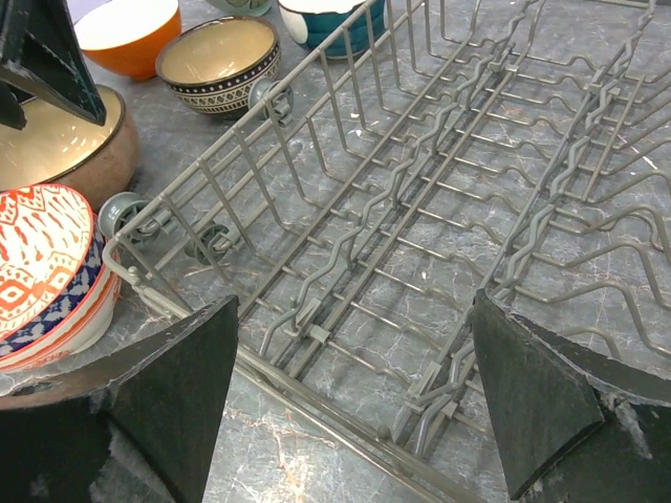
Input: Lateral offset, tool tip to the orange floral bowl at [1, 259]?
Output: 233 mm to the left
Input: How far is the dish rack at [446, 180] from where the fingertips are?
Output: 218 mm
Input: Would you say the tan bowl at [11, 156] is less than 660 mm from the gripper's fingertips? (Y/N)
Output: Y
Input: Tool tip moves 300 mm along its heading. Still short of the orange floral bowl at [1, 259] afterwards? (Y/N)
Output: N
